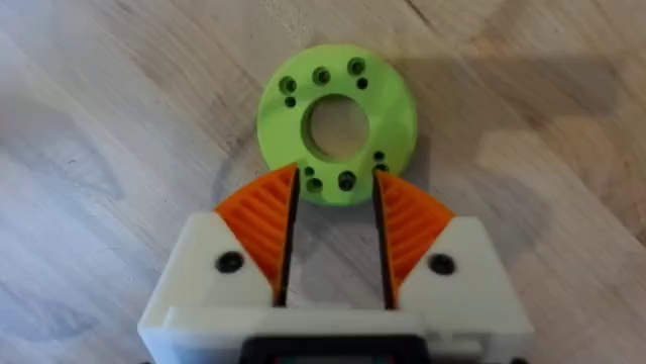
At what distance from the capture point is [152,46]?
0.235 meters

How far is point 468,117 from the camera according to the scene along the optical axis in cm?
22.0

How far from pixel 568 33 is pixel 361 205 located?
15.3 cm

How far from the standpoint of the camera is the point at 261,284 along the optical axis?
0.131 meters

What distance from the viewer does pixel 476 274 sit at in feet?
0.469

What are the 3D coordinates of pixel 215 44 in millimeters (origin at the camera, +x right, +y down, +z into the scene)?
(-70, -82, 230)

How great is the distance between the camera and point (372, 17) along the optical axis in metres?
0.217

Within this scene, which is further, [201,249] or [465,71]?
[465,71]

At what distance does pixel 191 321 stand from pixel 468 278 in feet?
0.327

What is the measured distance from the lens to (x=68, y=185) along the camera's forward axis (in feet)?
0.851

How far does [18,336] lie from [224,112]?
24.6 cm

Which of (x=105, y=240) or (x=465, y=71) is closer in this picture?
(x=465, y=71)

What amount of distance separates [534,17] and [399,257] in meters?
0.158

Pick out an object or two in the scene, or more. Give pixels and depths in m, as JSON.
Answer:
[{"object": "green disc", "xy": [336, 120], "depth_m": 0.227}]

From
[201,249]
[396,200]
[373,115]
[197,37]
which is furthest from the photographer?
[197,37]

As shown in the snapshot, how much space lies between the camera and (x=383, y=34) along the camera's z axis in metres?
0.218

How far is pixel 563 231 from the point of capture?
0.226 metres

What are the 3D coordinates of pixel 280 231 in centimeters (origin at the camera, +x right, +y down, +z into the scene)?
(-2.1, 2.4, 16.7)
